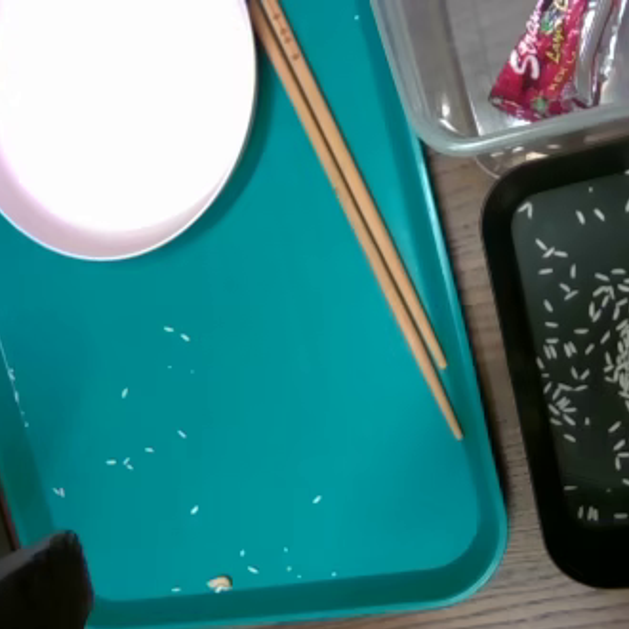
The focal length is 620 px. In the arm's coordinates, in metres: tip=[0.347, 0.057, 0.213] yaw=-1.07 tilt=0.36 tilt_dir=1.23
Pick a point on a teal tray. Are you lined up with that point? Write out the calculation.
Teal tray: at (269, 439)
Where the gripper would land: (488, 342)
Error right in the picture ≈ -0.117 m
Error up in the picture ≈ -0.060 m
Picture right, in the arm's axes = (cos(yaw), sin(yaw)) = (cos(-1.07), sin(-1.07)) = (0.480, -0.877)
Picture up, in the arm's axes = (-sin(yaw), cos(yaw)) = (0.877, 0.480)
Move = error right × picture right + error up × picture up = -0.117 × (0.480, -0.877) + (-0.060) × (0.877, 0.480) = (-0.109, 0.074) m
Target = tip + move = (0.347, 0.057) + (-0.109, 0.074) = (0.238, 0.131) m
Length of the move = √((-0.109)² + 0.074²) = 0.132 m
Lined up (within 0.02 m)? 0.132 ≥ 0.02, so no
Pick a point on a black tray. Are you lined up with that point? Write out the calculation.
Black tray: at (527, 382)
Where the gripper would land: (488, 342)
Error right in the picture ≈ 0.020 m
Error up in the picture ≈ -0.018 m
Picture right, in the arm's axes = (cos(yaw), sin(yaw)) = (cos(-1.07), sin(-1.07)) = (0.480, -0.877)
Picture up, in the arm's axes = (-sin(yaw), cos(yaw)) = (0.877, 0.480)
Move = error right × picture right + error up × picture up = 0.020 × (0.480, -0.877) + (-0.018) × (0.877, 0.480) = (-0.006, -0.026) m
Target = tip + move = (0.347, 0.057) + (-0.006, -0.026) = (0.341, 0.031) m
Length of the move = √((-0.006)² + (-0.026)²) = 0.027 m
Lined up (within 0.02 m)? 0.027 ≥ 0.02, so no
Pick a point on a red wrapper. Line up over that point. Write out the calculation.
Red wrapper: at (549, 56)
Where the gripper would land: (488, 342)
Error right in the picture ≈ 0.023 m
Error up in the picture ≈ 0.127 m
Picture right, in the arm's axes = (cos(yaw), sin(yaw)) = (cos(-1.07), sin(-1.07)) = (0.480, -0.877)
Picture up, in the arm's axes = (-sin(yaw), cos(yaw)) = (0.877, 0.480)
Move = error right × picture right + error up × picture up = 0.023 × (0.480, -0.877) + 0.127 × (0.877, 0.480) = (0.122, 0.041) m
Target = tip + move = (0.347, 0.057) + (0.122, 0.041) = (0.469, 0.098) m
Length of the move = √(0.122² + 0.041²) = 0.129 m
Lined up to begin with (within 0.02 m)? 0.129 ≥ 0.02, so no
